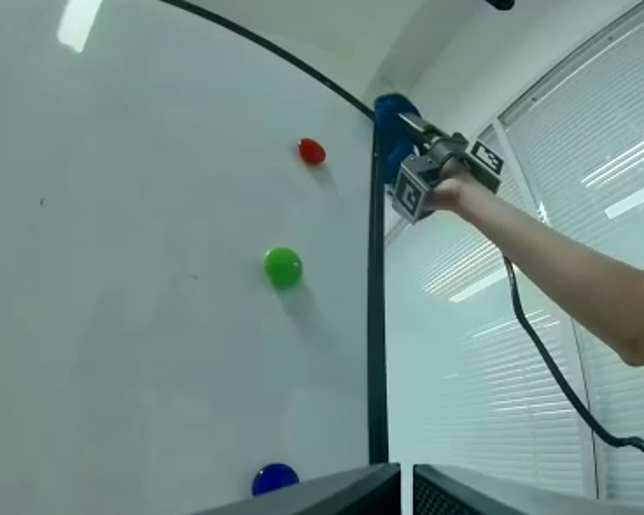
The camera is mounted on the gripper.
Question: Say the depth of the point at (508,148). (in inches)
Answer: 31.9 in.

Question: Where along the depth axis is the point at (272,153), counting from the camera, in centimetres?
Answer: 27.1 cm.

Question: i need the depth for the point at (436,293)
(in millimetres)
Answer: 980 mm.

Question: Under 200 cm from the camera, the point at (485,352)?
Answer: Yes.

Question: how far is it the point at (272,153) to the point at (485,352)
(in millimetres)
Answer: 769 mm.

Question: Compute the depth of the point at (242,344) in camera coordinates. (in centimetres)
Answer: 17.8 cm.

